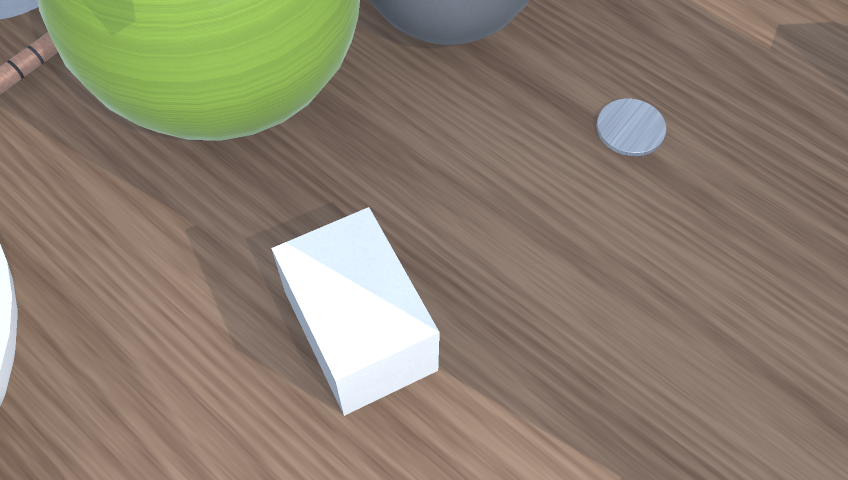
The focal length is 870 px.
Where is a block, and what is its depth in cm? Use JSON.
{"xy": [358, 310], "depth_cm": 20.2}
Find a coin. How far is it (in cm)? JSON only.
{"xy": [631, 127], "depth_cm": 25.6}
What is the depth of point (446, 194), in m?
0.246
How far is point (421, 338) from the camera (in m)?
0.198
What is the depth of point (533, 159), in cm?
25.2
